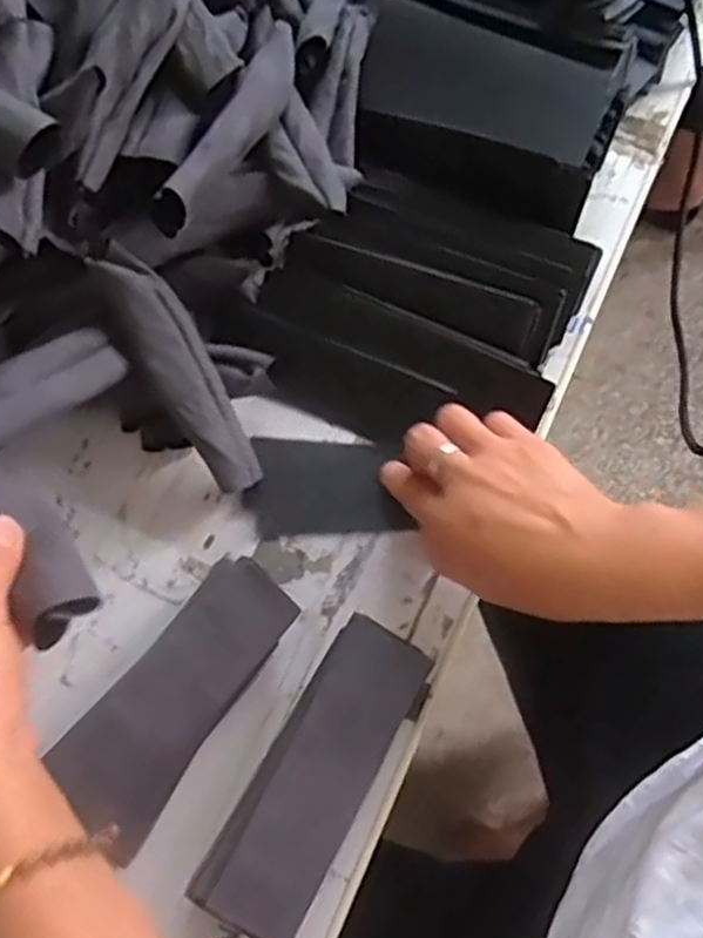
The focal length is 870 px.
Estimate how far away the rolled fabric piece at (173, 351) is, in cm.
46.9
